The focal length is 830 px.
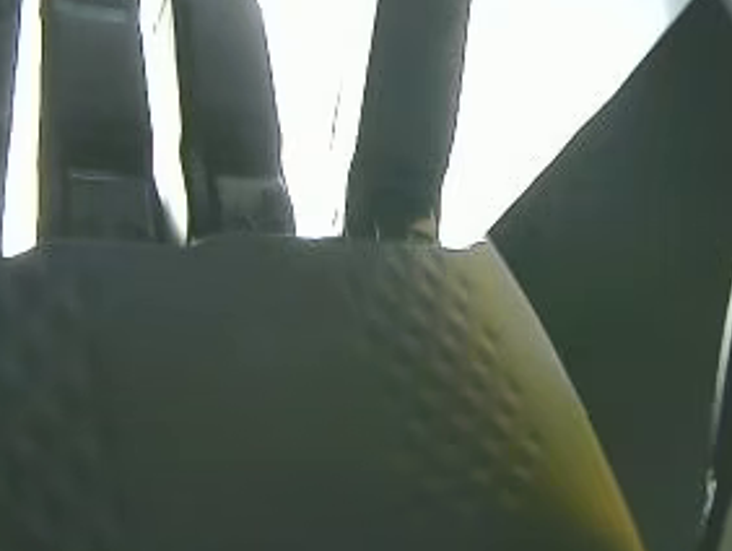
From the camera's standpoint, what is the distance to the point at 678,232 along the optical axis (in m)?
0.83

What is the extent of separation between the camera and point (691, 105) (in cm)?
74.2

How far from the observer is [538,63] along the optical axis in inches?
24.06

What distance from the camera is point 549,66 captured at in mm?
616

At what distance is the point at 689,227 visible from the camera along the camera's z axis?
829 millimetres

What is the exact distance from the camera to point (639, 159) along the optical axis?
29.47 inches
